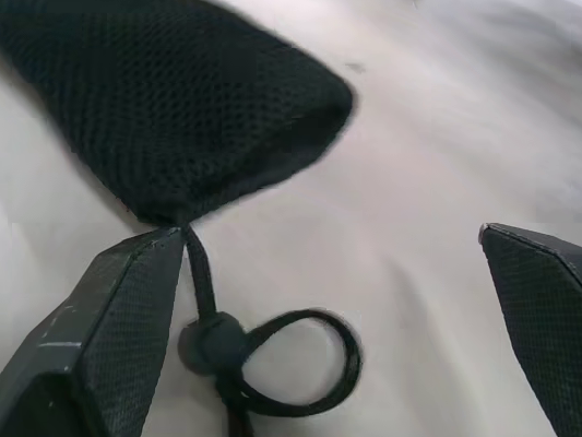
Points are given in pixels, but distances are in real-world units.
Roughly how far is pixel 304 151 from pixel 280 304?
0.173 feet

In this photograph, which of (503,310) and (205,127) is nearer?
(503,310)

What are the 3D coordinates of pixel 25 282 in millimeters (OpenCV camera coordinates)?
(-64, 16, 103)

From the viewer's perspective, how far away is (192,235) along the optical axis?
0.110 meters

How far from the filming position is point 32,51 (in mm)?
140

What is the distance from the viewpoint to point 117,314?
66 millimetres

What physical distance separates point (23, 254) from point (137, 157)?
37mm

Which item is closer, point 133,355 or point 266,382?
point 133,355

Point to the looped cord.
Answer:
(271,363)

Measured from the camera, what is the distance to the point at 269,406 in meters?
0.098

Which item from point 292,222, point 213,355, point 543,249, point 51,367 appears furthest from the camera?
point 292,222

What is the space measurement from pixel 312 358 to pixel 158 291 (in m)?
0.044

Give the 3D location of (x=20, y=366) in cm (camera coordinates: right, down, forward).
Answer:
(-3.6, 2.0, 5.7)

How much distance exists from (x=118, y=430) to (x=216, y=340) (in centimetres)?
3.7

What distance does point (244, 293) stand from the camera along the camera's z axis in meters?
0.111

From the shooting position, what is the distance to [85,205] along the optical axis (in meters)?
0.115

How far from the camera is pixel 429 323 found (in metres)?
0.119

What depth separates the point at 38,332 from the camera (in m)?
0.062
